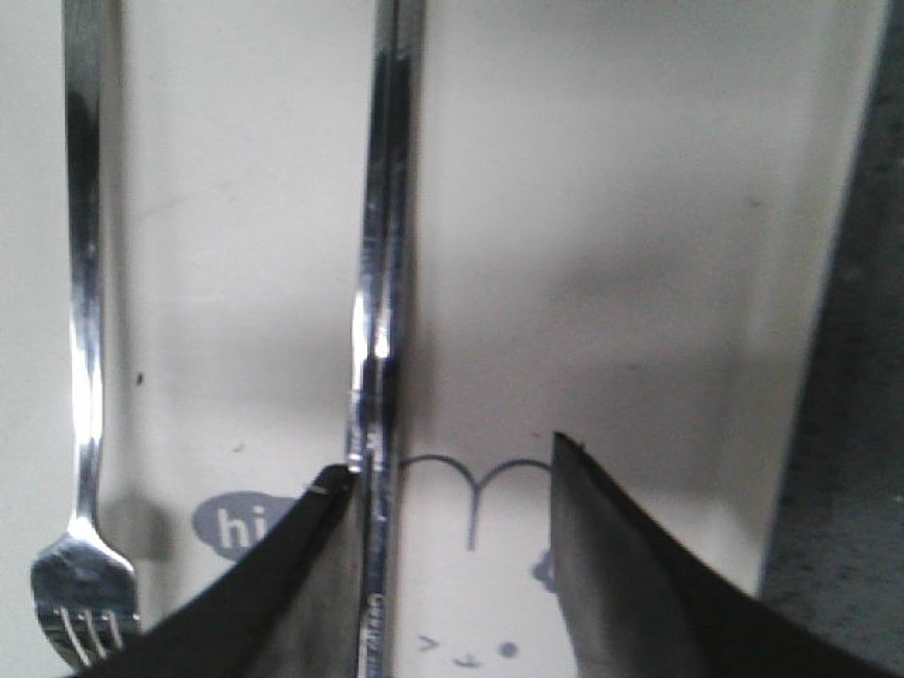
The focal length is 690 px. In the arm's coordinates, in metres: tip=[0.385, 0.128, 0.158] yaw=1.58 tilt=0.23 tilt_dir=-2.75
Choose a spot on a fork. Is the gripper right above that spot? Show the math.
Fork: at (82, 582)
Spot straight below the gripper: (479, 434)
Gap right in the image ≈ -0.085 m
Gap up in the image ≈ -0.026 m
Image right, in the arm's axes = (cos(yaw), sin(yaw)) = (cos(1.58), sin(1.58)) = (-0.009, 1.000)
Image up, in the arm's axes = (-sin(yaw), cos(yaw)) = (-1.000, -0.009)
Move = gap right · image right + gap up · image up = -0.085 · (-0.009, 1.000) + (-0.026) · (-1.000, -0.009) = (0.027, -0.085) m
Goal = tip + move = (0.385, 0.128) + (0.027, -0.085) = (0.412, 0.043) m
Distance to move = √(0.027² + (-0.085)²) = 0.089 m
Lined up (within 0.02 m)? 0.089 ≥ 0.02, so no
